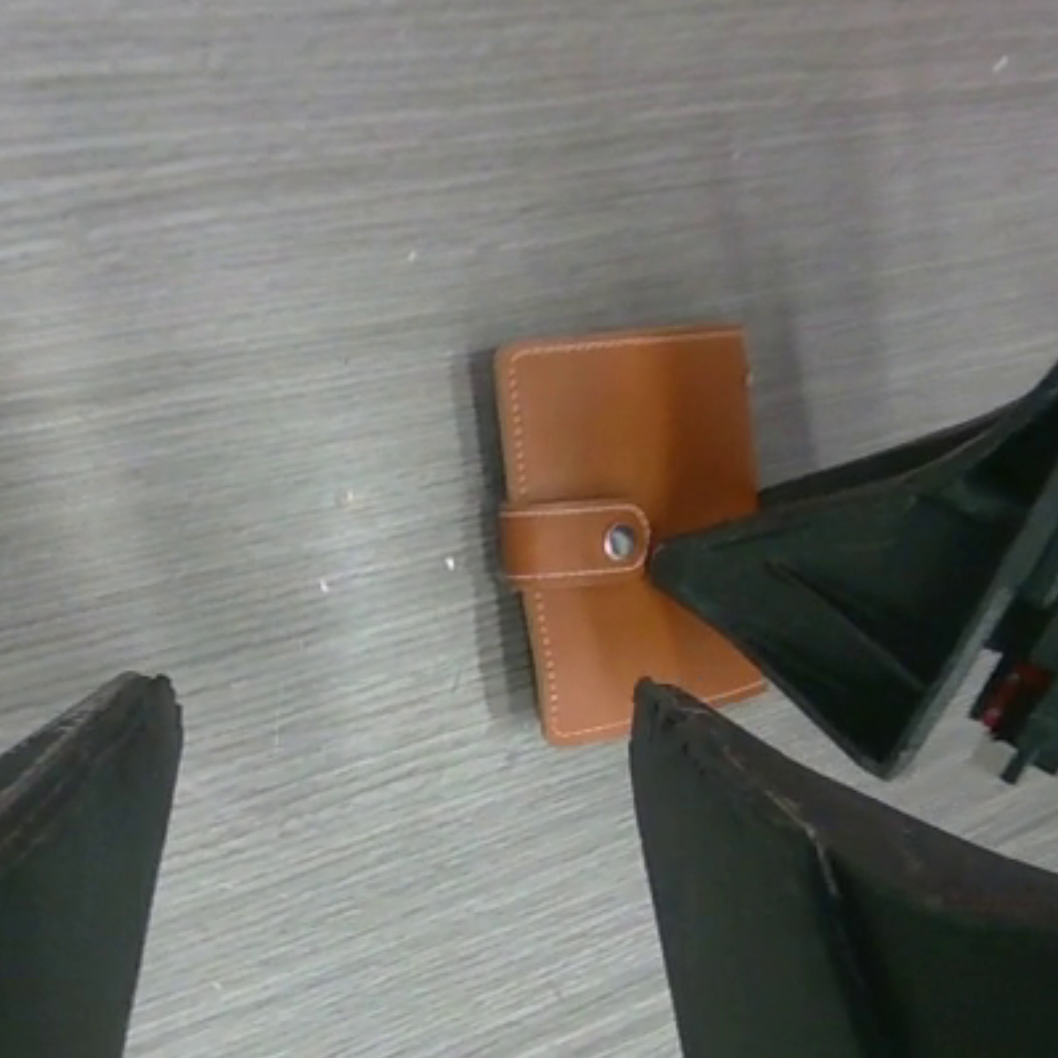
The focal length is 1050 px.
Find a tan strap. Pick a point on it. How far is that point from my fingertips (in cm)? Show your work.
Where the fingertips would meet: at (400, 709), depth: about 14.9 cm
Tan strap: at (571, 542), depth: about 26.1 cm
Forward = object depth - fingertip depth = 26.1 - 14.9 = 11.2 cm
Right of the fingertips: about 4.0 cm
Down from the fingertips: about -2.8 cm
Straight-line distance = sqrt(forward^2 + right^2 + down^2) = sqrt(11.2^2 + 4.0^2 + (-2.8)^2) = 12.2 cm
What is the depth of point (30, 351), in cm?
22.8
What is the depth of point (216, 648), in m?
0.249
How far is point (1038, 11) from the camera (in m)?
0.336
